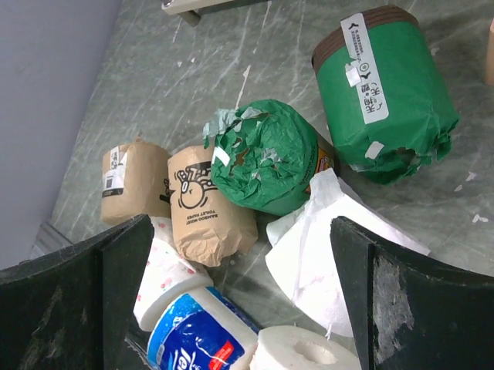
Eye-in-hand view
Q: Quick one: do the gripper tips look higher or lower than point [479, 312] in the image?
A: Higher
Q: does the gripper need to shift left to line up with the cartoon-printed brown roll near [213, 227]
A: Yep
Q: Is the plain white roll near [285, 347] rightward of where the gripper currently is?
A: Yep
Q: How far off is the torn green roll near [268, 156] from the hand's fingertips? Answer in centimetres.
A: 13.6 cm
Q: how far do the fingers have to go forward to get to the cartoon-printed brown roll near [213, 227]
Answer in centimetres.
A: 9.7 cm
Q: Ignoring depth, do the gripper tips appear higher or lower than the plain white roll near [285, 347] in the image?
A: Higher
